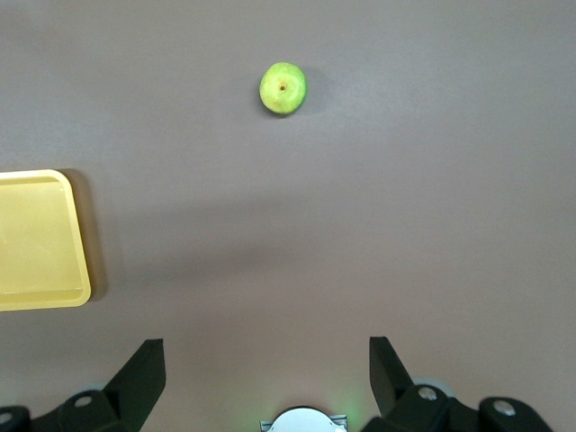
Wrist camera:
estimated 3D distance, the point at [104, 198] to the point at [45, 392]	45.9 centimeters
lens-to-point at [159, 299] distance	69.2 centimeters
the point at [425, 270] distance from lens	66.9 centimeters
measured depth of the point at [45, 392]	74.2 centimeters
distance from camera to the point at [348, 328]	69.7 centimeters
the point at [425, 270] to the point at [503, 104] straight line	32.7 centimeters
